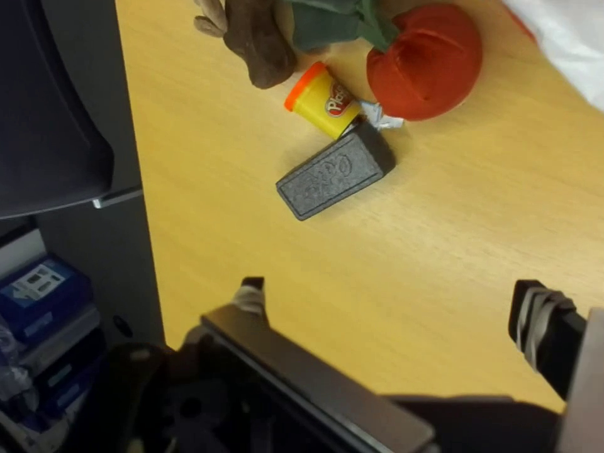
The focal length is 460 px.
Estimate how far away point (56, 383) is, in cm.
349.4
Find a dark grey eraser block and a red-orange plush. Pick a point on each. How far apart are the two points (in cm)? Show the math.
Dark grey eraser block: pixel (333, 180), depth: about 44.2 cm
Red-orange plush: pixel (430, 66), depth: about 30.6 cm
Offset in the image plane: about 8.2 cm
Depth offset = 44.2 - 30.6 = 13.6 cm
Straight-line distance = sqrt(offset in the image plane^2 + depth offset^2) = sqrt(8.2^2 + 13.6^2) = 15.9 cm
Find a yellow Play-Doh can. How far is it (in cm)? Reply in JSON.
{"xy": [327, 107], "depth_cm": 39.2}
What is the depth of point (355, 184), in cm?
42.9
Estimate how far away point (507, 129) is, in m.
0.360
